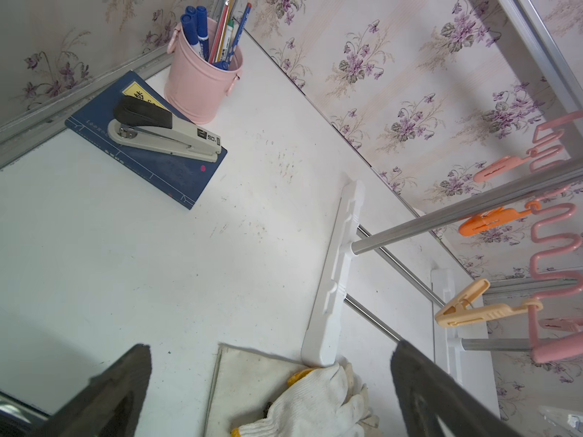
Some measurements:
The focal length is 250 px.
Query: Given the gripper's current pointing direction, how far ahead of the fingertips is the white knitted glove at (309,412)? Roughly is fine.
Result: 12cm
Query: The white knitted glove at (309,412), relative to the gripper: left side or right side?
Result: Right
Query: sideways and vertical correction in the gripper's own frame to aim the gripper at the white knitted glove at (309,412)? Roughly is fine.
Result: 5cm right, then 27cm down
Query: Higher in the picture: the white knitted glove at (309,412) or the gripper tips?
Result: The gripper tips
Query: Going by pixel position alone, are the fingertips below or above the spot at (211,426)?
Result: Above
